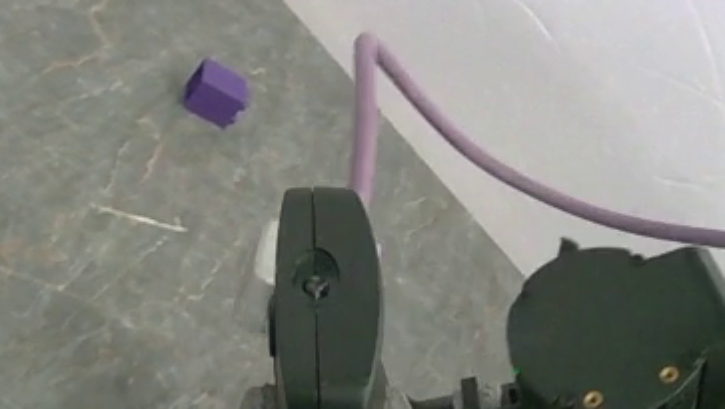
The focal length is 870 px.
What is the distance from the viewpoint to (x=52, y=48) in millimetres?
633

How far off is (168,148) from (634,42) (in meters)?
0.433

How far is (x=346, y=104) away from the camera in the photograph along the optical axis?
854 millimetres

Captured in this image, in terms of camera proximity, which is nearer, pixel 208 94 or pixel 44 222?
pixel 44 222

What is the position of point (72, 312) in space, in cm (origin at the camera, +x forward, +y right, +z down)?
(49.4, -16.9, 6.3)

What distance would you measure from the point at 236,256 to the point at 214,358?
3.76 inches

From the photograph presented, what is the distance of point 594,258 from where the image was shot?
267 mm

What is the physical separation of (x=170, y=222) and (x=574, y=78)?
43.0 centimetres

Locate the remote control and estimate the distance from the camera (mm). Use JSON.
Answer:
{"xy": [322, 274], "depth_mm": 112}

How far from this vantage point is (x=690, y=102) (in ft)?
2.605

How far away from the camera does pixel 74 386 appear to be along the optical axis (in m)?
0.463

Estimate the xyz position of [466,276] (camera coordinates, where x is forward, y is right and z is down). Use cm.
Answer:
(79.9, 9.5, 6.8)

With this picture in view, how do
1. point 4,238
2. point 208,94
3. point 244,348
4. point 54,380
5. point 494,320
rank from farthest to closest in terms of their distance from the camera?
point 494,320, point 208,94, point 244,348, point 4,238, point 54,380

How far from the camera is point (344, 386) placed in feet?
0.344

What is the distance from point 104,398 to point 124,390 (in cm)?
1.4

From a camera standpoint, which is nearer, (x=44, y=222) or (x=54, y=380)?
(x=54, y=380)

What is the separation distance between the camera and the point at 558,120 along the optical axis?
0.850 metres

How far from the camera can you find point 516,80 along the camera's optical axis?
0.861 meters
